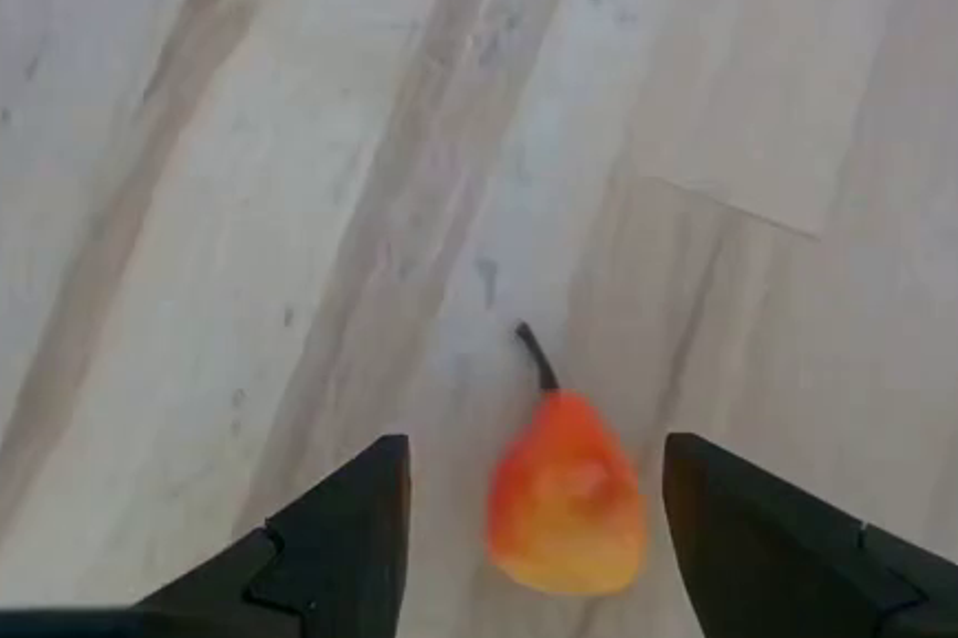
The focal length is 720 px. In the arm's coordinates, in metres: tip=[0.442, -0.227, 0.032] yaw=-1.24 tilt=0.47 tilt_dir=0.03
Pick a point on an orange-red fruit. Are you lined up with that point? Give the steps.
Orange-red fruit: at (566, 502)
Spot straight below the gripper: (512, 452)
Offset right in the image ≈ 0.007 m
Offset up in the image ≈ -0.008 m
Image right, in the arm's axes = (cos(yaw), sin(yaw)) = (cos(-1.24), sin(-1.24)) = (0.325, -0.946)
Image up, in the arm's axes = (-sin(yaw), cos(yaw)) = (0.946, 0.325)
Move = offset right · image right + offset up · image up = 0.007 · (0.325, -0.946) + (-0.008) · (0.946, 0.325) = (-0.005, -0.009) m
New position = tip + move = (0.442, -0.227) + (-0.005, -0.009) = (0.437, -0.236) m
Length of the move = √((-0.005)² + (-0.009)²) = 0.010 m
Lined up (within 0.02 m)? 0.010 < 0.02, so yes
